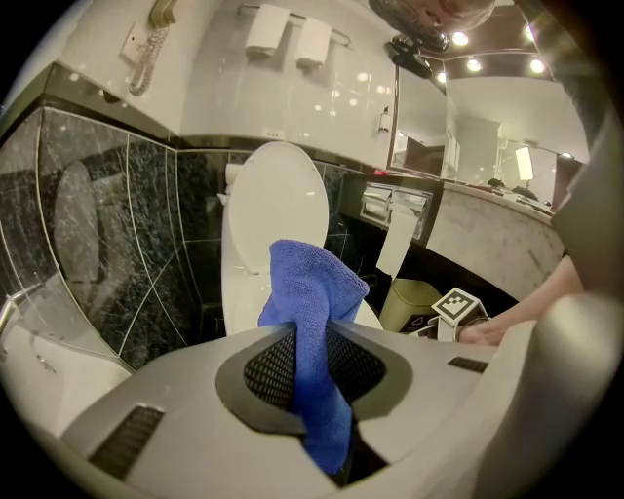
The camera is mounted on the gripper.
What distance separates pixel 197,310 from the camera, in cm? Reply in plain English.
The distance from the camera to pixel 197,310 is 65.5 centimeters.
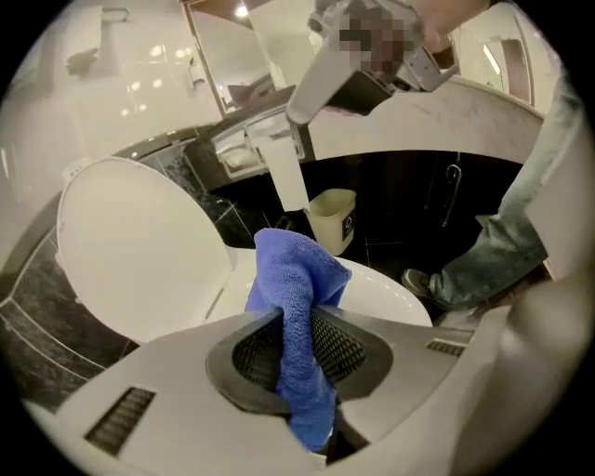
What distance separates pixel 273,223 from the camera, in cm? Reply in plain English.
The distance from the camera to pixel 273,223 is 118.5 centimeters.
